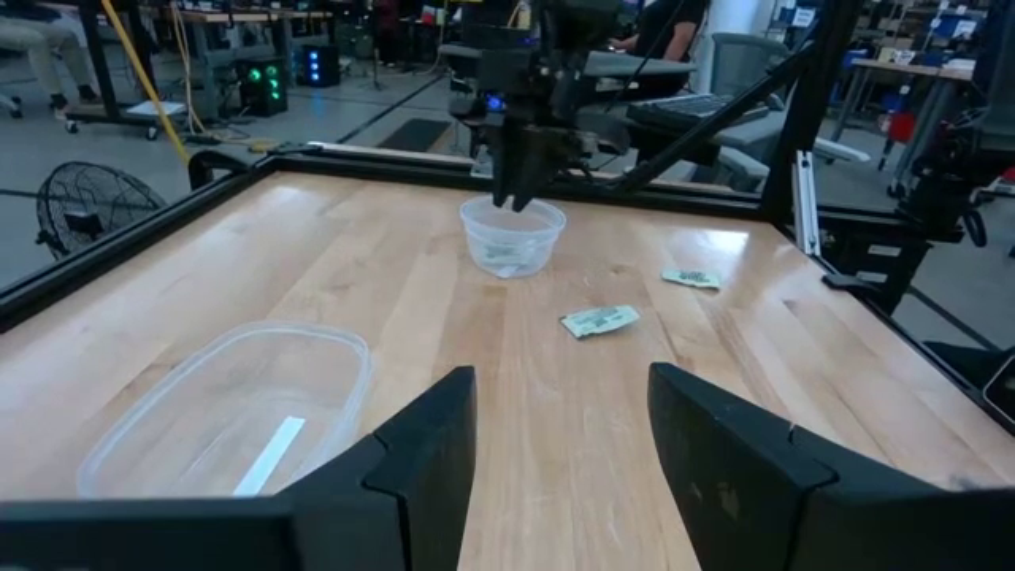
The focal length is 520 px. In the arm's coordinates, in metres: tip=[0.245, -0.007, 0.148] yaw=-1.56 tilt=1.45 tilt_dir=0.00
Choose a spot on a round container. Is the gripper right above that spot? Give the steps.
Round container: pixel (509, 237)
Spot straight below the gripper: below the picture
Gap right in the picture ≈ -0.001 m
Gap up in the picture ≈ 0.373 m
Picture right, in the arm's axes = (cos(yaw), sin(yaw)) = (cos(-1.56), sin(-1.56)) = (0.011, -1.000)
Picture up, in the arm's axes = (-sin(yaw), cos(yaw)) = (1.000, 0.011)
Move = gap right · picture right + gap up · picture up = -0.001 · (0.011, -1.000) + 0.373 · (1.000, 0.011) = (0.373, 0.005) m
Target = tip + move = (0.245, -0.007) + (0.373, 0.005) = (0.618, -0.002) m
Length of the move = √(0.373² + 0.005²) = 0.373 m
Lined up (within 0.02 m)? 0.373 ≥ 0.02, so no
